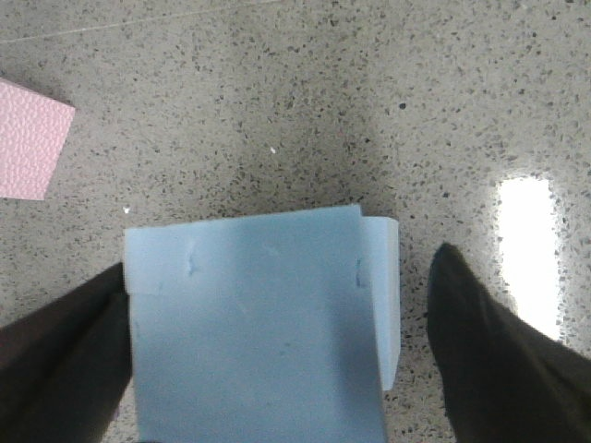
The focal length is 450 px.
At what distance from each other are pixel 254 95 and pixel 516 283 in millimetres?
156

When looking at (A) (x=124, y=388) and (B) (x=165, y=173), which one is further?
(B) (x=165, y=173)

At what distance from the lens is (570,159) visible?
0.647 feet

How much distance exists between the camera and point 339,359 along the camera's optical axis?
0.090m

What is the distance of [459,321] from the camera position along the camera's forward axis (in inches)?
3.62

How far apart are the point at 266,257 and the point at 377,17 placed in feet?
0.575

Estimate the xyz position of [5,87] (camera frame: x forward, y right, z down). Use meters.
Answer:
(0.228, -0.145, -0.057)

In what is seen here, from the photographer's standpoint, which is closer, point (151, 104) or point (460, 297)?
point (460, 297)

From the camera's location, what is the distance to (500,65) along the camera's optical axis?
0.682 ft

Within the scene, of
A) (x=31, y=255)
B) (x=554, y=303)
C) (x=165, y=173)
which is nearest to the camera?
(x=554, y=303)

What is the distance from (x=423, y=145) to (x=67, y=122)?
205 millimetres

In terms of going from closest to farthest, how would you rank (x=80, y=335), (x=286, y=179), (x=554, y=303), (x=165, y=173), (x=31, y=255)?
(x=80, y=335)
(x=554, y=303)
(x=286, y=179)
(x=165, y=173)
(x=31, y=255)

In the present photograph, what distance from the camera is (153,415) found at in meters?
0.093

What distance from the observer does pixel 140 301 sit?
0.094 metres

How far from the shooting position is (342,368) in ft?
0.296

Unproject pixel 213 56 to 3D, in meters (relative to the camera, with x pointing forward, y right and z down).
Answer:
(0.250, -0.045, -0.079)

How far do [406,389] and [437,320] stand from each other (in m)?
0.123

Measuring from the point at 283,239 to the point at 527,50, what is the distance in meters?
0.173

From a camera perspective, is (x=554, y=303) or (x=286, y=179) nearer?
(x=554, y=303)

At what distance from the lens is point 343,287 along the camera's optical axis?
0.296 ft

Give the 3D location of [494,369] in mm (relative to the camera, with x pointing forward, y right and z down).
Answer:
(80, 35, 29)

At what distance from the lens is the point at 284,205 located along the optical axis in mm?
232

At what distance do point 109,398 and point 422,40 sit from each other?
199 millimetres
